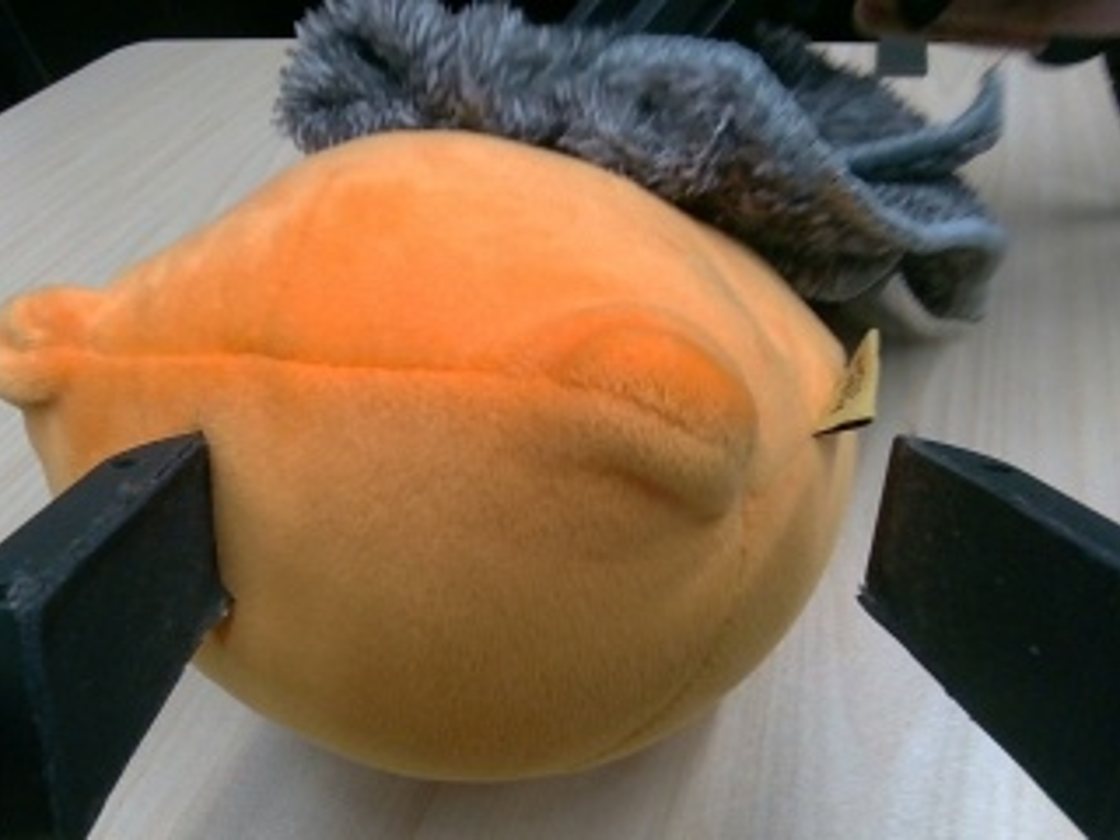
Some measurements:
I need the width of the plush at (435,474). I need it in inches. about 3.7 inches
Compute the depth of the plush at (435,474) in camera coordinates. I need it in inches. about 3.1 inches
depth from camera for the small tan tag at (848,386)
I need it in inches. about 4.0 inches
